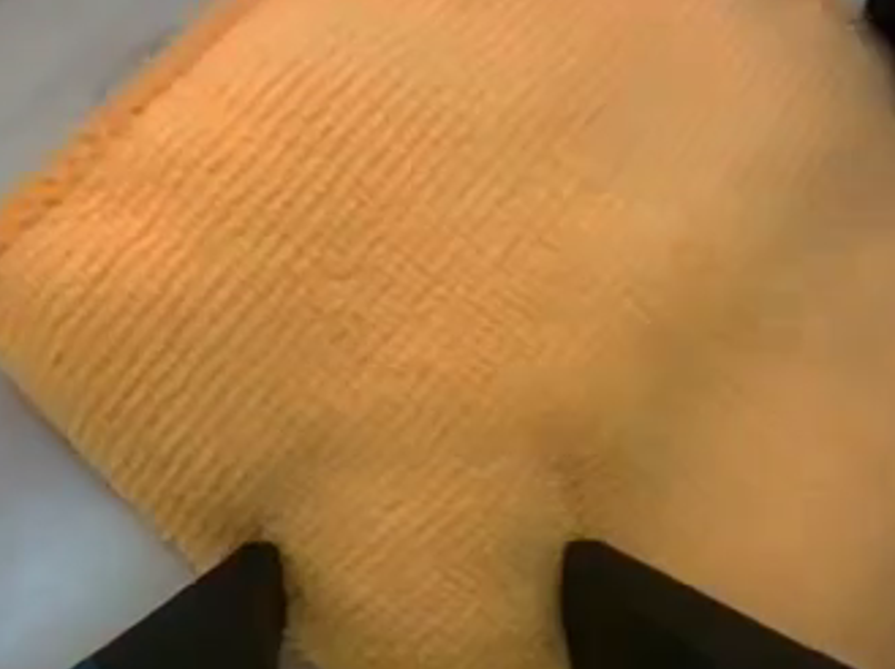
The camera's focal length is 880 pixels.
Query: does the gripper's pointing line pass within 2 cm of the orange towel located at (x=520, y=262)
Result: No.
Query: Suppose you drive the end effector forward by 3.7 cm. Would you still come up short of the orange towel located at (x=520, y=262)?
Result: No.
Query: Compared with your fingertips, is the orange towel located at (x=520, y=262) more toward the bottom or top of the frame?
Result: Top.
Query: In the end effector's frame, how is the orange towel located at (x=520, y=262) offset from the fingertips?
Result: Right 1.4 cm / up 3.7 cm / forward 1.7 cm.
